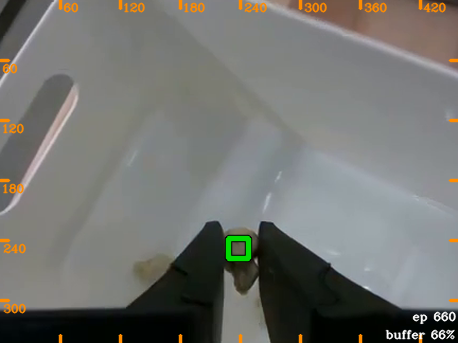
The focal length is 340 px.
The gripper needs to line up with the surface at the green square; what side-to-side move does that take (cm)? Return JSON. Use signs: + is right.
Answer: {"right_cm": -0.2}
